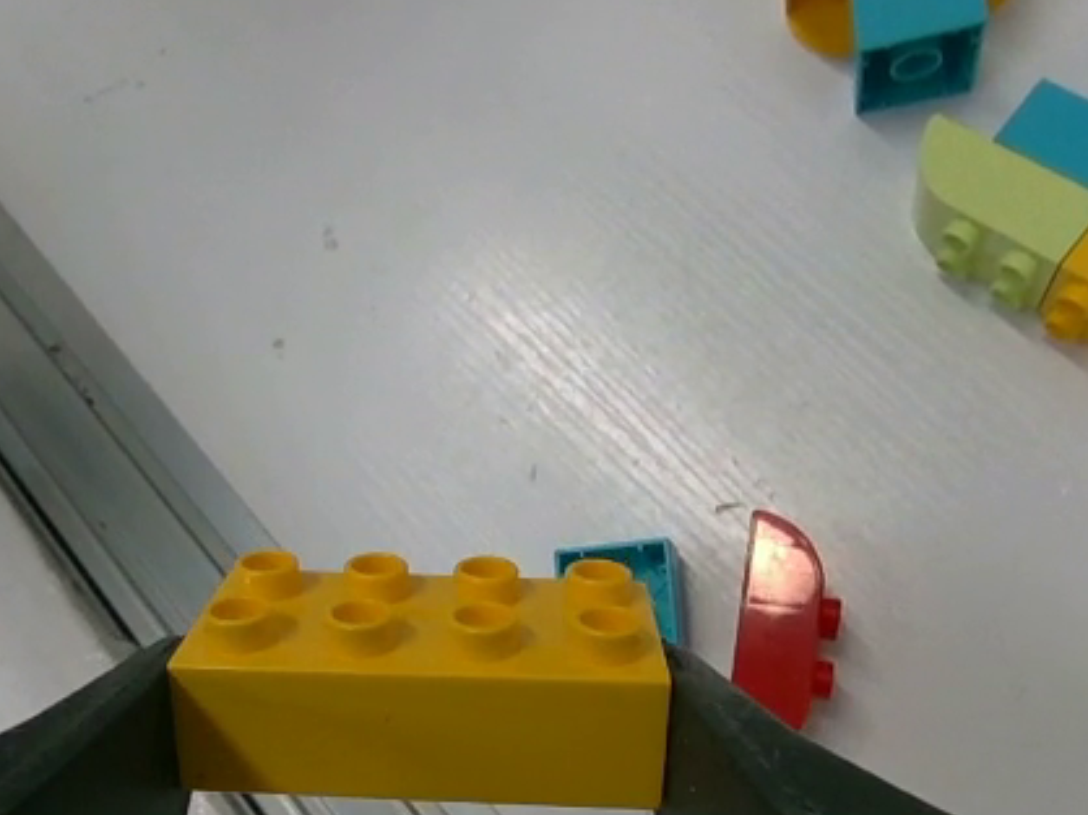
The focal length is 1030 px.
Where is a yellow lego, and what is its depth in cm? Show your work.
Position in the image: (370, 678)
Endpoints: (170, 668), (667, 686)
Size in the image = √((667 - 170)² + (686 - 668)²) = 497 px
Actual size ≈ 6.2 cm
Distance = focal length · actual size / size in the image = 1030 · 6.2 / 497 = 12.8 cm
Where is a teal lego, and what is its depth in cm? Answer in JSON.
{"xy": [1081, 139], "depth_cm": 24.5}
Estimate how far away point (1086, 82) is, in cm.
27.7
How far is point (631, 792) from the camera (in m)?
0.13
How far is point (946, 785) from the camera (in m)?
0.26
